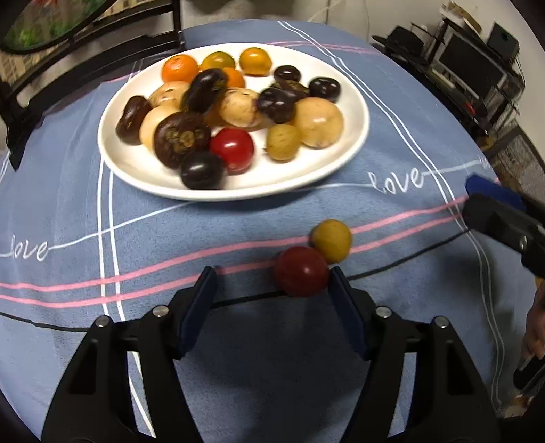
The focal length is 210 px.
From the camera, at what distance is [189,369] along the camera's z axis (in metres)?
0.099

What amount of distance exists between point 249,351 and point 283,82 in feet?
0.739

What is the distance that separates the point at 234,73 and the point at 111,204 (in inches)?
6.19

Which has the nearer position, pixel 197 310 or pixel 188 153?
pixel 197 310

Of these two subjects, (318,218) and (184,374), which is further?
(318,218)

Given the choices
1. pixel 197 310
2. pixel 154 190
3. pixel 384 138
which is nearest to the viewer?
pixel 197 310

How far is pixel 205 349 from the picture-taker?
10.6 centimetres

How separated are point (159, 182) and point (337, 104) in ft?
0.611

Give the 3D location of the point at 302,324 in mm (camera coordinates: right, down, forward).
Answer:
(18, 63, 119)

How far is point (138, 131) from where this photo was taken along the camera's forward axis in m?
0.137

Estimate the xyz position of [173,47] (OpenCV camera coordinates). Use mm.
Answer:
(-152, -266, 219)

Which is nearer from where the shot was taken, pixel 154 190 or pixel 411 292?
pixel 154 190

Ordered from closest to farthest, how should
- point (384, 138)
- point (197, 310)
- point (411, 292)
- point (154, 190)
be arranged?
point (197, 310)
point (154, 190)
point (411, 292)
point (384, 138)

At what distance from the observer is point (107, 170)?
14.4 centimetres

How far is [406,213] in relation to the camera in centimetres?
15.6

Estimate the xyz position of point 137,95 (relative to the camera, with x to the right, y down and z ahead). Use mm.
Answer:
(-114, -105, 130)

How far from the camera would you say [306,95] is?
6.94 inches

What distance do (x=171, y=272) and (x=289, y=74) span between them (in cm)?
22.0

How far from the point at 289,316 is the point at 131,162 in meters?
0.155

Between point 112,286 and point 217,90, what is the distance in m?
0.157

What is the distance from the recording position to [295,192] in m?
0.157

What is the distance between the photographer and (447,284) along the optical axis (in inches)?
5.19

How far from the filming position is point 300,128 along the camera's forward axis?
5.98 inches
